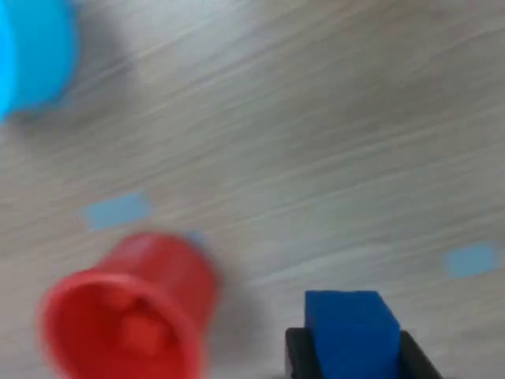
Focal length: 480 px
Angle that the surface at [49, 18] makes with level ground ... 87 deg
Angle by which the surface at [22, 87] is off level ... 81 deg
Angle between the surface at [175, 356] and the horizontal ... 88 deg
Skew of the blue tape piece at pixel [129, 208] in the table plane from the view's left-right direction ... 19 deg
